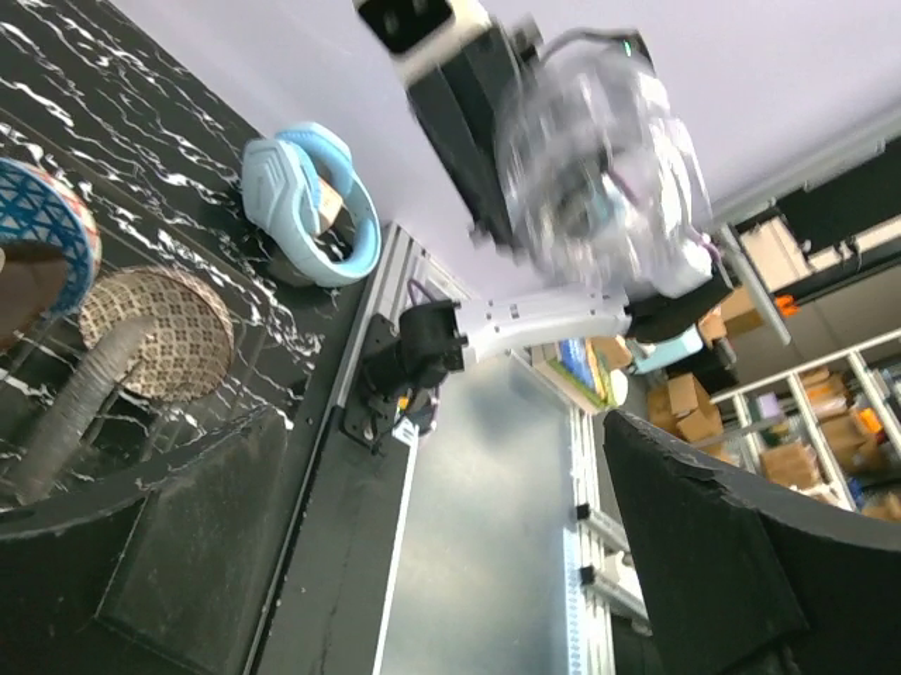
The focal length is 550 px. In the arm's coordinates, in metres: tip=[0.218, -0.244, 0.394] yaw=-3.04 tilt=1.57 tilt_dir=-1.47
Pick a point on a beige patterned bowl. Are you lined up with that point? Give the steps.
Beige patterned bowl: at (183, 359)
Spot straight below the gripper: (22, 632)
Error right in the picture ≈ 0.008 m
Error up in the picture ≈ 0.190 m
Picture right, in the arm's axes = (cos(yaw), sin(yaw)) = (cos(-3.04), sin(-3.04)) = (-0.995, -0.101)
Picture up, in the arm's axes = (-sin(yaw), cos(yaw)) = (0.101, -0.995)
Move = error right × picture right + error up × picture up = 0.008 × (-0.995, -0.101) + 0.190 × (0.101, -0.995) = (0.011, -0.190) m
Goal = tip + move = (0.218, -0.244) + (0.011, -0.190) = (0.229, -0.434) m
Distance to move = √(0.011² + (-0.190)²) = 0.190 m
Lined up (within 0.02 m)? 0.190 ≥ 0.02, so no
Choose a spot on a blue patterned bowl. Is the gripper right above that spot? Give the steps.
Blue patterned bowl: at (42, 211)
Spot straight below the gripper: (22, 632)
Error right in the picture ≈ -0.121 m, ignoring height (the point only appears right of the landing spot because of the viewpoint)
Error up in the picture ≈ 0.215 m
Picture right, in the arm's axes = (cos(yaw), sin(yaw)) = (cos(-3.04), sin(-3.04)) = (-0.995, -0.101)
Picture up, in the arm's axes = (-sin(yaw), cos(yaw)) = (0.101, -0.995)
Move = error right × picture right + error up × picture up = -0.121 × (-0.995, -0.101) + 0.215 × (0.101, -0.995) = (0.142, -0.202) m
Goal = tip + move = (0.218, -0.244) + (0.142, -0.202) = (0.360, -0.446) m
Distance to move = √(0.142² + (-0.202)²) = 0.247 m
Lined up (within 0.02 m)? 0.247 ≥ 0.02, so no
